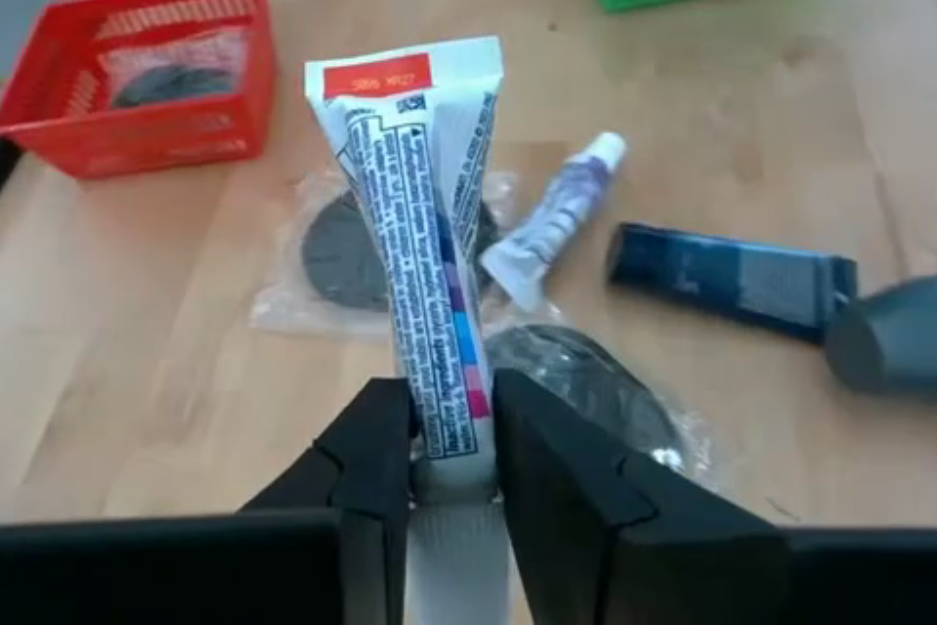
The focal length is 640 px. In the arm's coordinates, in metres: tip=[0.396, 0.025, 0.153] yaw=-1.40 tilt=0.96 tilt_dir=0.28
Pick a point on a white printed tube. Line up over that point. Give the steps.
White printed tube: at (418, 237)
Going straight down, the gripper lands at: (452, 390)
Gap right in the image ≈ -0.002 m
Gap up in the image ≈ 0.013 m
Image right, in the arm's axes = (cos(yaw), sin(yaw)) = (cos(-1.40), sin(-1.40)) = (0.170, -0.985)
Image up, in the arm's axes = (-sin(yaw), cos(yaw)) = (0.985, 0.170)
Move = gap right * image right + gap up * image up = -0.002 * (0.170, -0.985) + 0.013 * (0.985, 0.170) = (0.012, 0.004) m
Target = tip + move = (0.396, 0.025) + (0.012, 0.004) = (0.408, 0.029) m
Length of the move = sqrt(0.012^2 + 0.004^2) = 0.013 m
Lined up before moving (within 0.02 m)? 0.013 < 0.02, so yes
